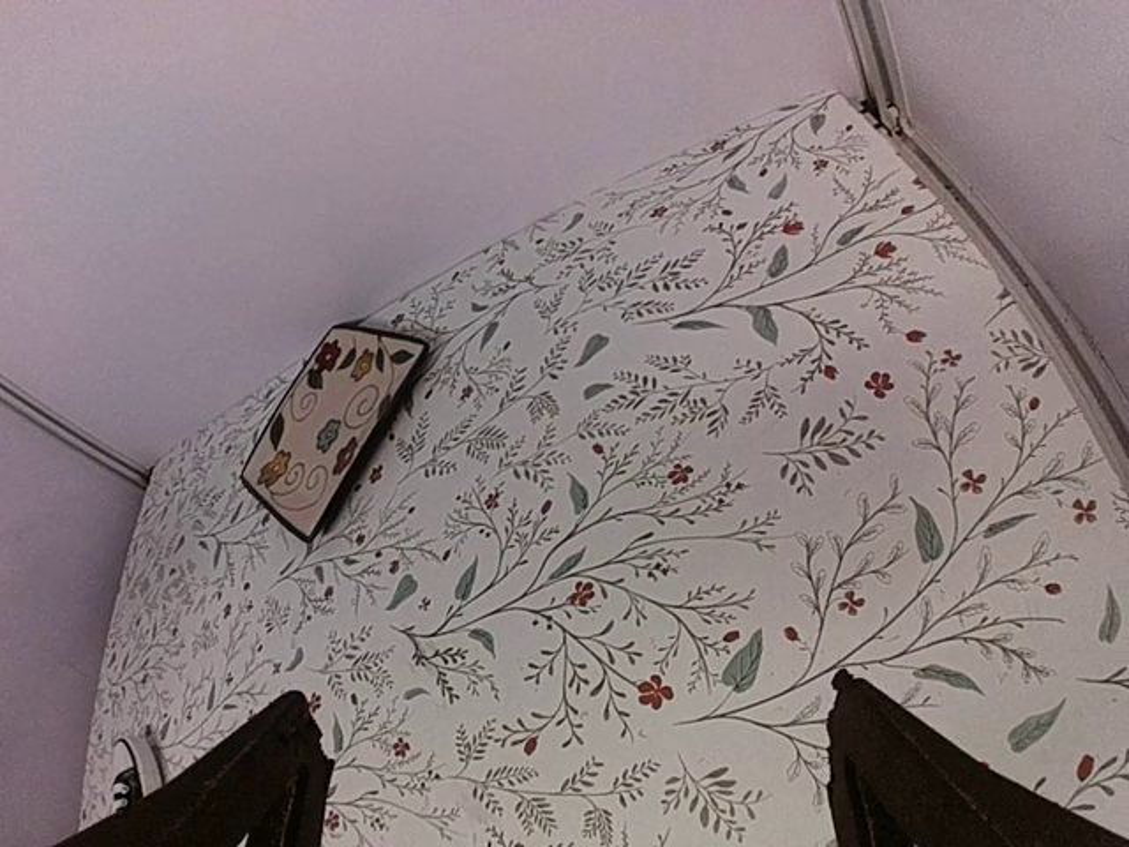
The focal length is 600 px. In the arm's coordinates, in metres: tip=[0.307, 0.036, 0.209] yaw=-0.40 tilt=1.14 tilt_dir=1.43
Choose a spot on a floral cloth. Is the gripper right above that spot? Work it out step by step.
Floral cloth: pixel (734, 442)
Where the gripper would land: (793, 755)
Gap right in the image ≈ -0.004 m
Gap up in the image ≈ 0.176 m
Image right, in the arm's axes = (cos(yaw), sin(yaw)) = (cos(-0.40), sin(-0.40)) = (0.921, -0.389)
Image up, in the arm's axes = (-sin(yaw), cos(yaw)) = (0.389, 0.921)
Move = gap right × image right + gap up × image up = -0.004 × (0.921, -0.389) + 0.176 × (0.389, 0.921) = (0.065, 0.164) m
Target = tip + move = (0.307, 0.036) + (0.065, 0.164) = (0.372, 0.200) m
Distance to move = √(0.065² + 0.164²) = 0.176 m
Lined up (within 0.02 m)? 0.176 ≥ 0.02, so no
